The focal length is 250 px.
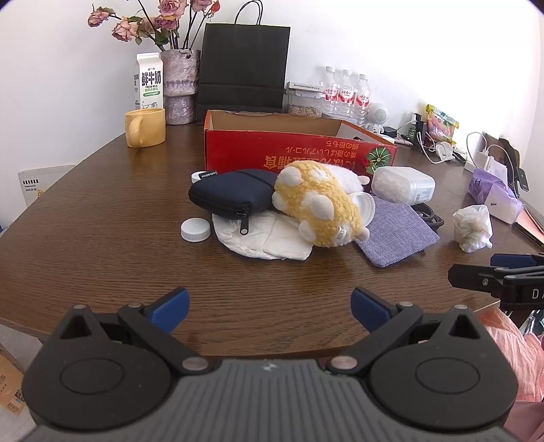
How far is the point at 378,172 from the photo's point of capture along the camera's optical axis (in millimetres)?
322

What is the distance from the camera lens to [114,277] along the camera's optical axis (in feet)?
0.604

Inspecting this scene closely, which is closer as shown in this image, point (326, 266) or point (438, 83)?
point (326, 266)

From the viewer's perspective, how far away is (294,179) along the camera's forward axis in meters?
0.236

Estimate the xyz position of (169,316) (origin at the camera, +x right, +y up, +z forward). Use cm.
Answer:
(-4.8, -4.2, 10.9)

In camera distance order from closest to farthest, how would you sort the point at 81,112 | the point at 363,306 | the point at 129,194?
the point at 363,306 < the point at 129,194 < the point at 81,112

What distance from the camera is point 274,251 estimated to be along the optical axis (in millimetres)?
223

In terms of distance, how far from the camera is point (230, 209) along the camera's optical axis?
0.221 m

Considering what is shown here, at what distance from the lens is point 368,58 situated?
0.717m

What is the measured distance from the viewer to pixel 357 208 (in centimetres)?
22.2

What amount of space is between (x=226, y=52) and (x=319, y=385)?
0.780 m

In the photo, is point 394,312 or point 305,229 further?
point 305,229

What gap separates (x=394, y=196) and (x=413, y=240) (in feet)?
0.277

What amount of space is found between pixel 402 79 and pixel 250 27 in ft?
1.962

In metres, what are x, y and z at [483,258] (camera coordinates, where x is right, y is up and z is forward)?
(0.291, -0.043, 0.255)

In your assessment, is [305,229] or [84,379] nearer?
[84,379]

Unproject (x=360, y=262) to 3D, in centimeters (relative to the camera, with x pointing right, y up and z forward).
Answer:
(8.7, -3.4, 23.3)

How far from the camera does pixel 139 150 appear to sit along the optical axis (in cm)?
46.7

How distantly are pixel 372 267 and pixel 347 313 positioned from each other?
68 millimetres

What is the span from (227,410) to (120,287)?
0.575ft

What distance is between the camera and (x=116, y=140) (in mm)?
529

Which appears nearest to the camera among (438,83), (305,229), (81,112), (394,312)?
(394,312)

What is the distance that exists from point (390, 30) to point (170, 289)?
3.428 feet
